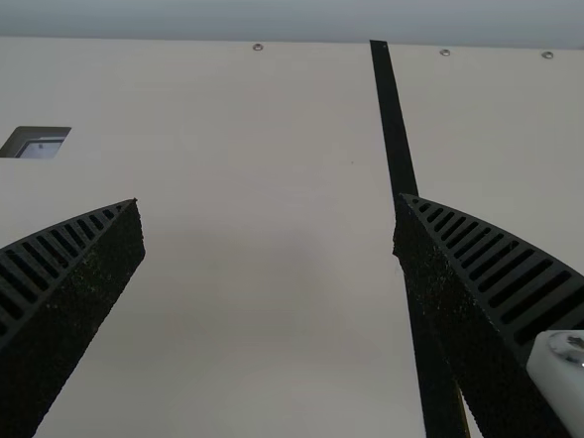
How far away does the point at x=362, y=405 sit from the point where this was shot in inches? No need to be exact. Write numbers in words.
ten inches

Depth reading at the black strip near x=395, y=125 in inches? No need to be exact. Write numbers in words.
seventeen inches

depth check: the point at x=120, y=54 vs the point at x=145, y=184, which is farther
the point at x=120, y=54

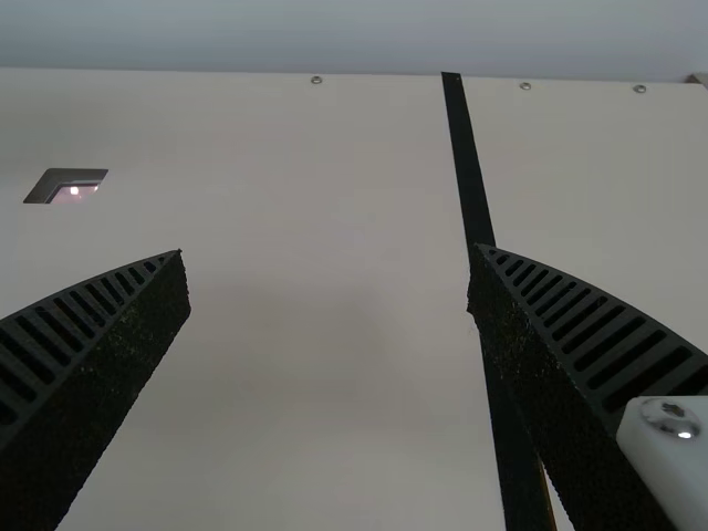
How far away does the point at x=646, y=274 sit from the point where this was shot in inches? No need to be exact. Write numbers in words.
fourteen inches

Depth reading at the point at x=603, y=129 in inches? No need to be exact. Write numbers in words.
nineteen inches

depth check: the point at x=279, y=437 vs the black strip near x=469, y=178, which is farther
the black strip near x=469, y=178

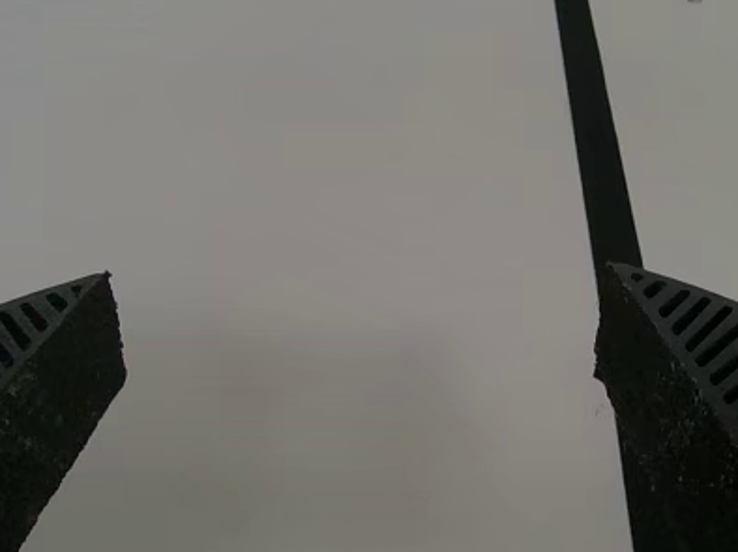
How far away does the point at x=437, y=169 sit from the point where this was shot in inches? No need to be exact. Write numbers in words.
sixteen inches

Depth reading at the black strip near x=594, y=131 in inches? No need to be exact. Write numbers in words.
seventeen inches

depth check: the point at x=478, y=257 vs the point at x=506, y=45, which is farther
the point at x=506, y=45

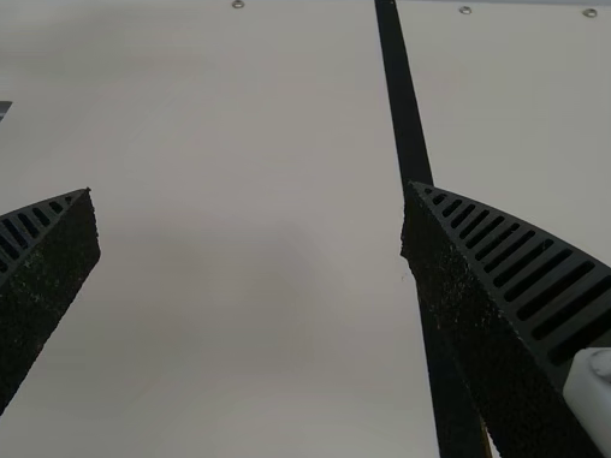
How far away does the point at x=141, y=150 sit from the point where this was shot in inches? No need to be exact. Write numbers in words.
fifteen inches

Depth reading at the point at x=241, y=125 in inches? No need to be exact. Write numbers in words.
sixteen inches

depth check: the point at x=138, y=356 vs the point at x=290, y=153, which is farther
the point at x=290, y=153

